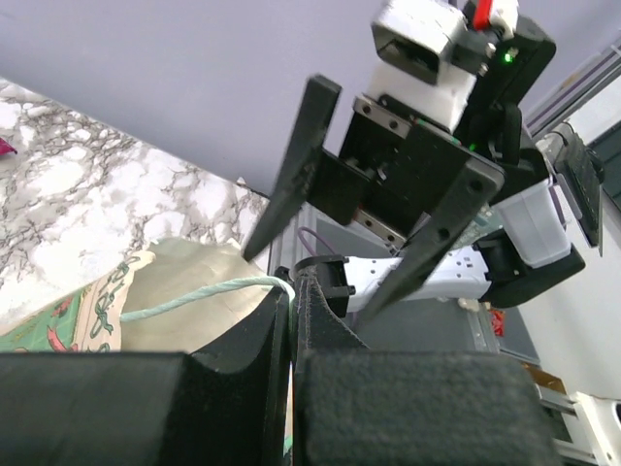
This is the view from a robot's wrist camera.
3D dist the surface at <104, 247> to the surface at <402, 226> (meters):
0.413
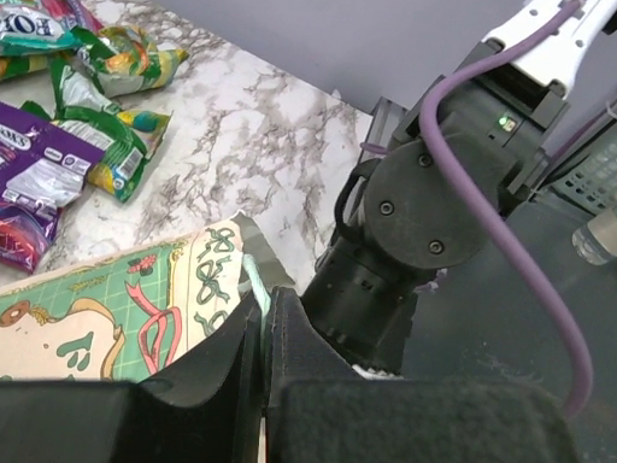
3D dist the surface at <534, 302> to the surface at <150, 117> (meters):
0.574
